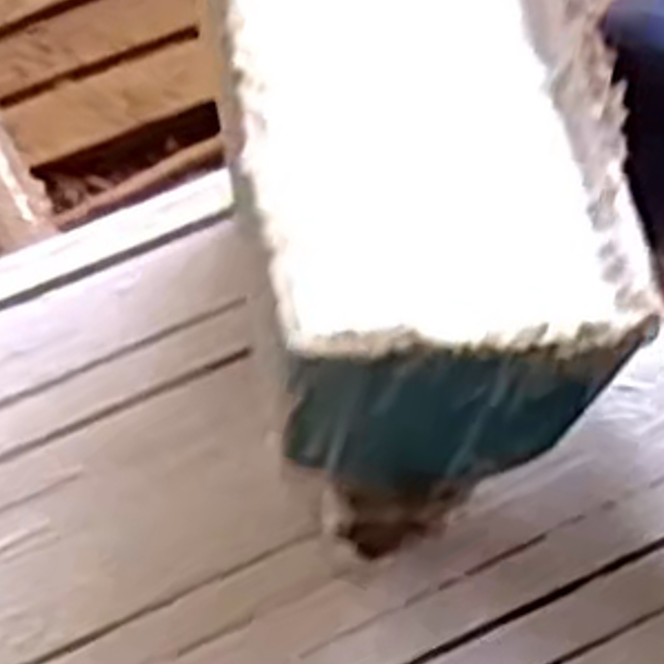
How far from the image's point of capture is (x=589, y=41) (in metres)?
0.452

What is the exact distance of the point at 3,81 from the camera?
1766 mm

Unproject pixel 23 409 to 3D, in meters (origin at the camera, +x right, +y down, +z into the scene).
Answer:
(-0.110, 0.028, 0.567)

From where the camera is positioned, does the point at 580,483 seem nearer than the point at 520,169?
No

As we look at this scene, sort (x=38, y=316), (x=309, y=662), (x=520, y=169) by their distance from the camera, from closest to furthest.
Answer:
(x=520, y=169) < (x=309, y=662) < (x=38, y=316)

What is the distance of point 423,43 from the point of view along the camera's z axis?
0.458m

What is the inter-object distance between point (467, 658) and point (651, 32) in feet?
0.662

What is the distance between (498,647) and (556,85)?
0.180 metres

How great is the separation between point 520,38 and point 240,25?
0.279ft

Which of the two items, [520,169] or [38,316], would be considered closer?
[520,169]

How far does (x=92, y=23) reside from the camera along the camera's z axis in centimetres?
177.7

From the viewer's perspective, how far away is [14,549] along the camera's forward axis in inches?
21.20

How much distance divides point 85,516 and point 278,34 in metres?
0.192

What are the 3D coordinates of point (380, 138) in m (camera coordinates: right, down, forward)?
(0.013, -0.051, 0.432)

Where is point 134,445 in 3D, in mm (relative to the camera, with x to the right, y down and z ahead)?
(-69, 40, 556)

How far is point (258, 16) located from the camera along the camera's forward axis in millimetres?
438

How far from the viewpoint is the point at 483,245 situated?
41.9 centimetres

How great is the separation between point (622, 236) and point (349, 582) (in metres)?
0.163

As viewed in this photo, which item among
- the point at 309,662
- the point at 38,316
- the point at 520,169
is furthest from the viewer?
the point at 38,316

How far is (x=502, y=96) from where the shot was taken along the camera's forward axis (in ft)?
1.493

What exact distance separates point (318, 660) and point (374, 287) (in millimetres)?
163

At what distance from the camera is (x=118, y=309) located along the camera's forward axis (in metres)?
0.585
